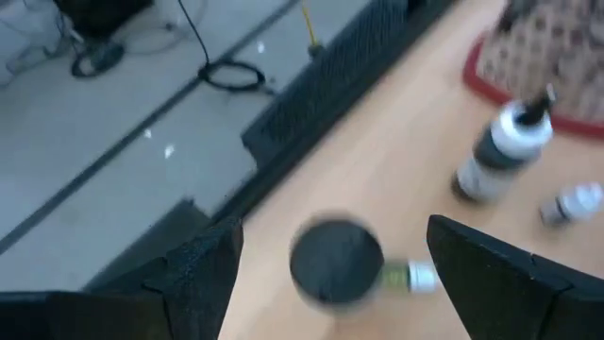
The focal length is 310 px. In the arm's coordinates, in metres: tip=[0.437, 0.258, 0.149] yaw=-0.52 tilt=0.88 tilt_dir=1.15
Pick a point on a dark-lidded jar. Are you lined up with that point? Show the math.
Dark-lidded jar: pixel (335, 263)
Going straight down, the gripper lands at: (336, 254)
Offset right in the picture ≈ -0.001 m
Offset up in the picture ≈ -0.005 m
Picture right, in the arm's axes = (cos(yaw), sin(yaw)) = (cos(-0.52), sin(-0.52)) = (0.868, -0.497)
Picture up, in the arm's axes = (-sin(yaw), cos(yaw)) = (0.497, 0.868)
Move = offset right · picture right + offset up · picture up = -0.001 · (0.868, -0.497) + (-0.005) · (0.497, 0.868) = (-0.003, -0.004) m
Target = tip + move = (0.437, 0.258) + (-0.003, -0.004) = (0.434, 0.254) m
Distance to move = √((-0.003)² + (-0.004)²) = 0.005 m
Lined up (within 0.02 m)? 0.005 < 0.02, so yes
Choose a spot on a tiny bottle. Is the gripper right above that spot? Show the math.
Tiny bottle: pixel (415, 277)
Going straight down, the gripper lands at: (336, 254)
Offset right in the picture ≈ 0.054 m
Offset up in the picture ≈ 0.006 m (measured parallel to the ground, though from here the point appears below the landing spot)
Picture right, in the arm's axes = (cos(yaw), sin(yaw)) = (cos(-0.52), sin(-0.52)) = (0.868, -0.497)
Picture up, in the arm's axes = (-sin(yaw), cos(yaw)) = (0.497, 0.868)
Move = offset right · picture right + offset up · picture up = 0.054 · (0.868, -0.497) + 0.006 · (0.497, 0.868) = (0.050, -0.022) m
Target = tip + move = (0.437, 0.258) + (0.050, -0.022) = (0.487, 0.236) m
Distance to move = √(0.050² + (-0.022)²) = 0.055 m
Lined up (within 0.02 m)? 0.055 ≥ 0.02, so no
